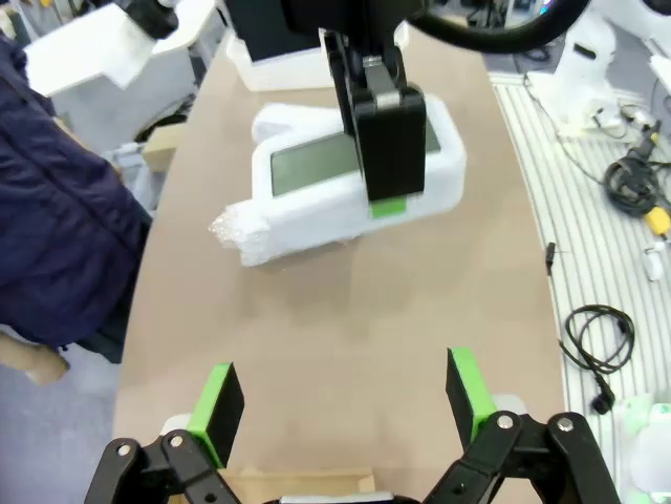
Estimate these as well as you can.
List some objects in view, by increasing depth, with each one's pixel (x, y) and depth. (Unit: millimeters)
1. cardboard box: [250, 486]; 390 mm
2. black power cable: [604, 401]; 477 mm
3. yellow connector: [657, 218]; 611 mm
4. black power cable: [631, 185]; 648 mm
5. cardboard box: [159, 149]; 1562 mm
6. black power cable: [542, 55]; 2060 mm

